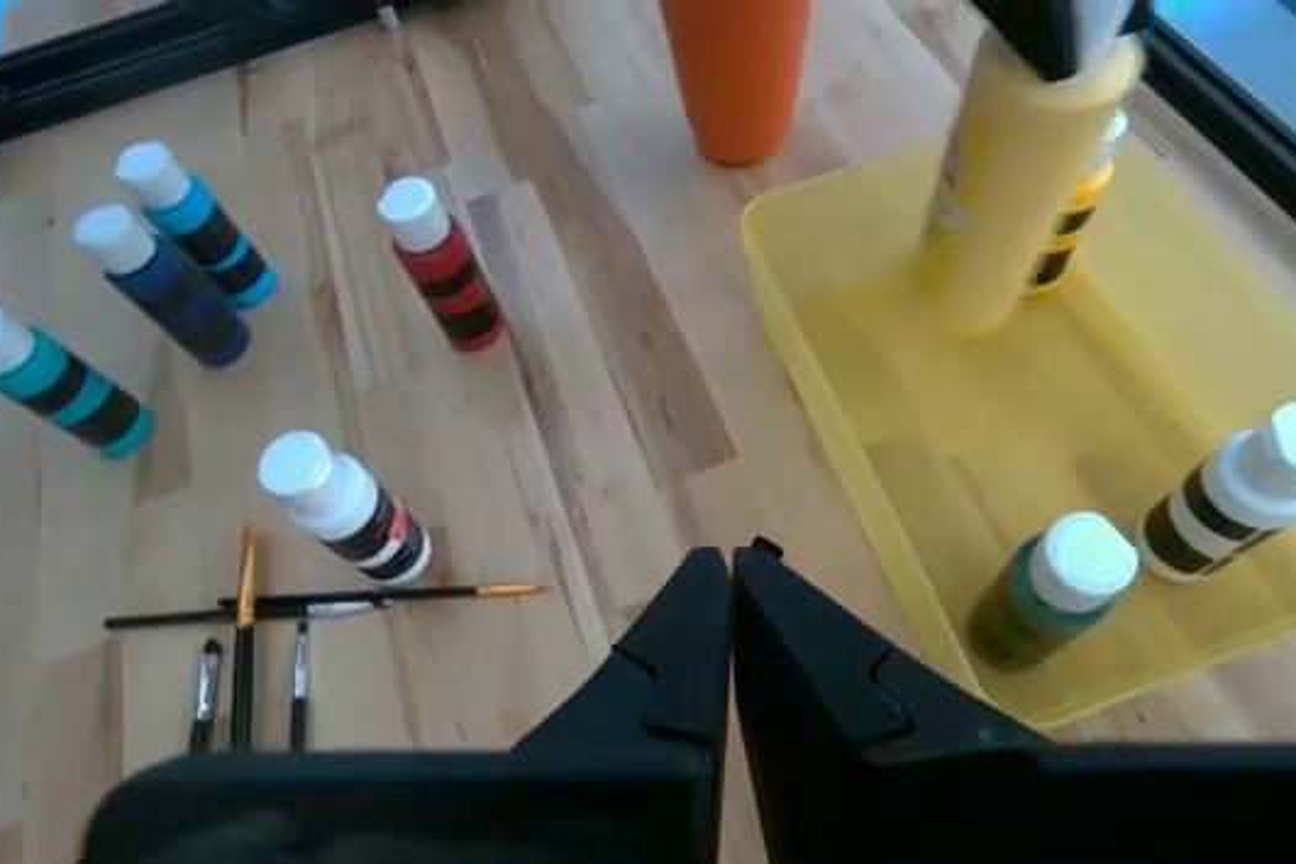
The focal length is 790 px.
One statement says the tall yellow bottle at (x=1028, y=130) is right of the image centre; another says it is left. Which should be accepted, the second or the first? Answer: the first
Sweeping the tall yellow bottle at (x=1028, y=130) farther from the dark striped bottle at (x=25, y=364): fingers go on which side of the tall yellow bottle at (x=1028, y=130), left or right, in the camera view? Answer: left
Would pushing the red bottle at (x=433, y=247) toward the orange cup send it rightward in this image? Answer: yes
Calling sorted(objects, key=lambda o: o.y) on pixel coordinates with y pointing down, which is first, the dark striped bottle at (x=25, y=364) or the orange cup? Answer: the orange cup
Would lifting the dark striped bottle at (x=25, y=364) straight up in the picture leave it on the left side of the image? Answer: yes
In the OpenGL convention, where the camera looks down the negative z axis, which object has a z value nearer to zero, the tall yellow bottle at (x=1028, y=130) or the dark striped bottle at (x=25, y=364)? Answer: the tall yellow bottle
